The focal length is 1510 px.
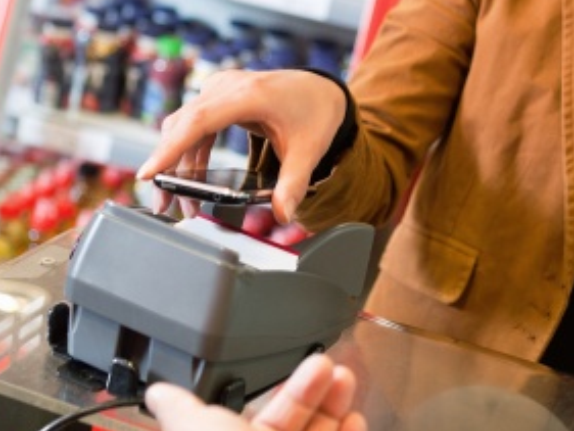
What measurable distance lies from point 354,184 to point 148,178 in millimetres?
338

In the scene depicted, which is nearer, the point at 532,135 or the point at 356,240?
the point at 356,240

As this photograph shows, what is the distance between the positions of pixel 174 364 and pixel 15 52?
2204 millimetres

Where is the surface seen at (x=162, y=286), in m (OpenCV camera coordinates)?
(-0.10, 0.06, 1.20)

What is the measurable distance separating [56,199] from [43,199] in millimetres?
30

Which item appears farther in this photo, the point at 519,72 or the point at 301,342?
the point at 519,72

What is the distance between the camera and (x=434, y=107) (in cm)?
193

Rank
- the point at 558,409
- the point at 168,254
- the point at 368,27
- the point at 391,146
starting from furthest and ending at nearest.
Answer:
the point at 368,27 > the point at 391,146 > the point at 558,409 > the point at 168,254

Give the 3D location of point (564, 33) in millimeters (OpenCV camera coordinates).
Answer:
(354, -232, 1898)

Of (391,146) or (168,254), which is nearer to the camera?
(168,254)

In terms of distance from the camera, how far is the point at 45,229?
3414 millimetres

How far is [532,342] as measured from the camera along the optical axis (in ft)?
6.21

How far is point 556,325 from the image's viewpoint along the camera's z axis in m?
1.89

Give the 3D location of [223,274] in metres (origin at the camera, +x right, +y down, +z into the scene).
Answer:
(-0.05, 0.05, 1.18)

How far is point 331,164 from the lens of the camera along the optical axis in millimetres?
1692

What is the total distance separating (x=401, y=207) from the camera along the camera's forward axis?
311cm

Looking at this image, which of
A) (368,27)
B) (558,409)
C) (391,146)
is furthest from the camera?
(368,27)

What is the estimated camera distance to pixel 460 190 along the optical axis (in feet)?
6.38

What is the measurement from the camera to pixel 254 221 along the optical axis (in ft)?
11.2

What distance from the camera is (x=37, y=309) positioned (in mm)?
1425

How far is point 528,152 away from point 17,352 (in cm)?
80

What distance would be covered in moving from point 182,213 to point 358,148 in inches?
11.4

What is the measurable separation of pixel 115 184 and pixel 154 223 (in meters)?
2.36
